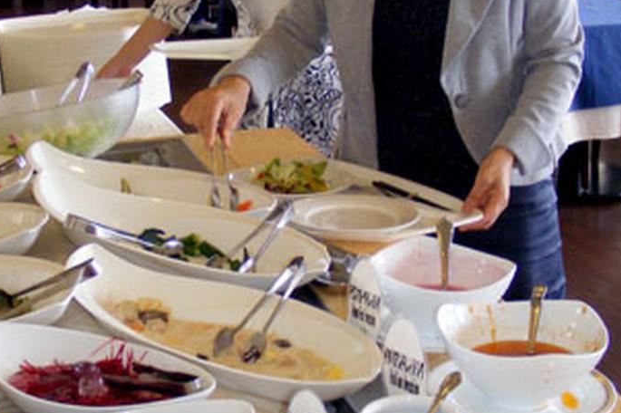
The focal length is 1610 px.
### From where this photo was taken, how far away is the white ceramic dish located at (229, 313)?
2.11 meters

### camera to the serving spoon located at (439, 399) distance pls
1.71 meters

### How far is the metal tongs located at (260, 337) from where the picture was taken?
2.03 meters

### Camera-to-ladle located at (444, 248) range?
2.12 meters

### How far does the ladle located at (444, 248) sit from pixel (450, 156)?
0.62 meters

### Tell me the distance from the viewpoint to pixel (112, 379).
1.91 meters

